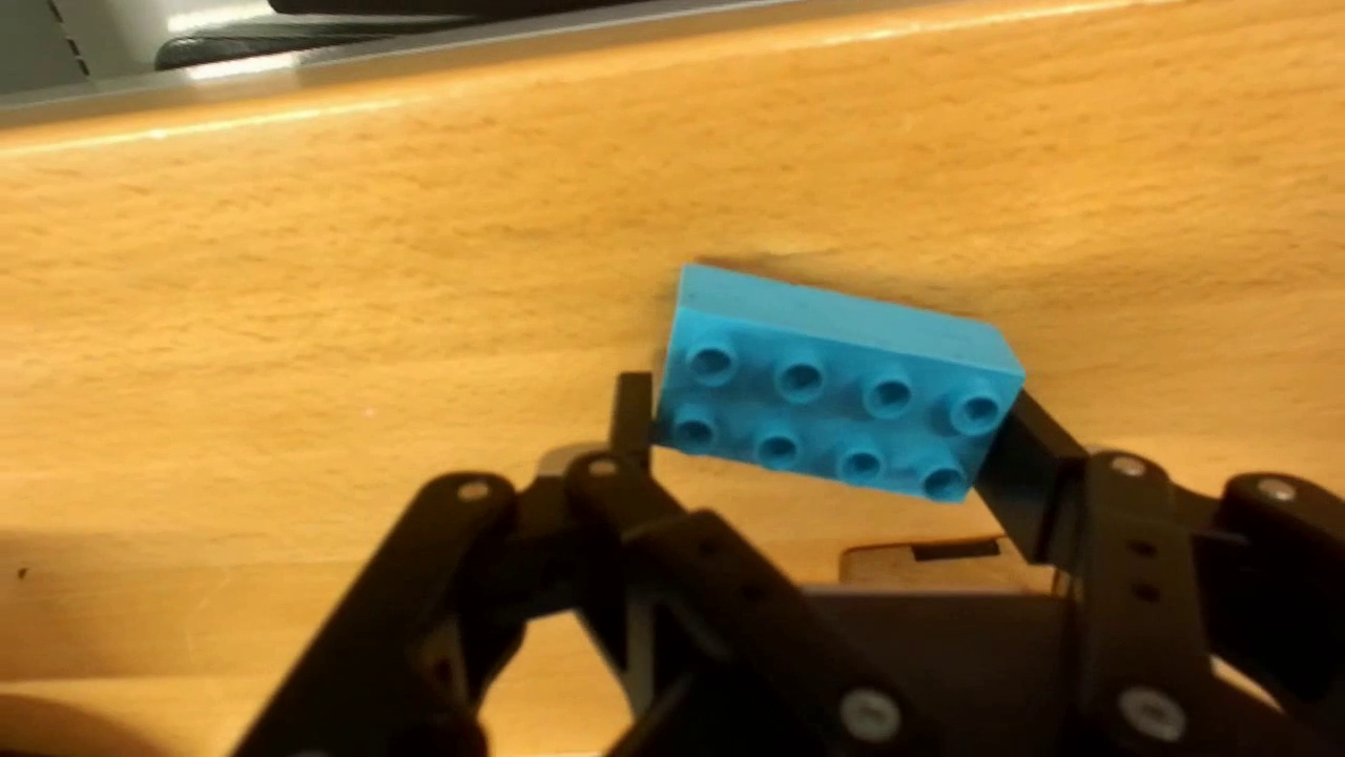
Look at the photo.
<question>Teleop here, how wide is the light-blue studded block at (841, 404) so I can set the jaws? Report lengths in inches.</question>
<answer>Maybe 1.4 inches.</answer>
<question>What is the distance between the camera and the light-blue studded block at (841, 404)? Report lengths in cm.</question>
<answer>Roughly 14.5 centimetres from the viewpoint.</answer>
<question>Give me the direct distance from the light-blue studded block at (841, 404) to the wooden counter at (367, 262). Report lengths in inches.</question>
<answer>I get 4.1 inches.</answer>
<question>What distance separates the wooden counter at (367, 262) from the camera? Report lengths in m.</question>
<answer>About 0.166 metres from the camera.</answer>
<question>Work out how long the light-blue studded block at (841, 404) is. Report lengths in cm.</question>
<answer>6.5 centimetres, roughly.</answer>
